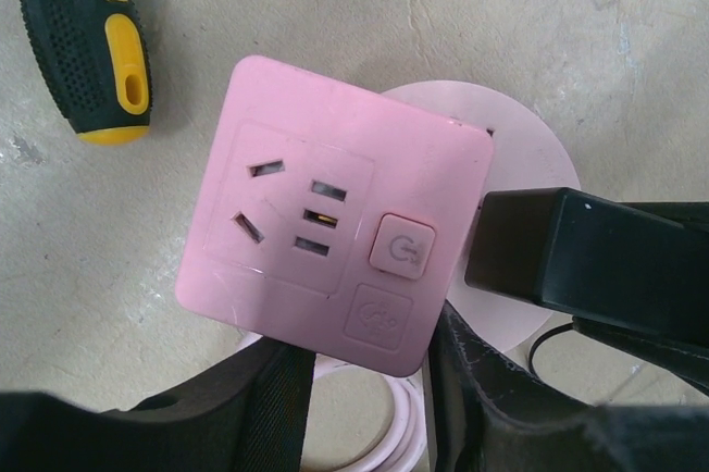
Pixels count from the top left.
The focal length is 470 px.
Question: How far forward of the tool tip is the screwdriver at pixel column 76, row 5, along the tool axis? [mm] Just the number.
Answer: 52

Question: Tell me the sideways offset of the screwdriver at pixel column 76, row 5 relative to the end effector. [mm] Just the number. Count right as positive.
Answer: -82

Question: Which way is the pink socket cube at pixel column 346, row 174 from the fingertips, left or right, and how far? [mm] Just the number. Use signs: + is right.
Answer: -3

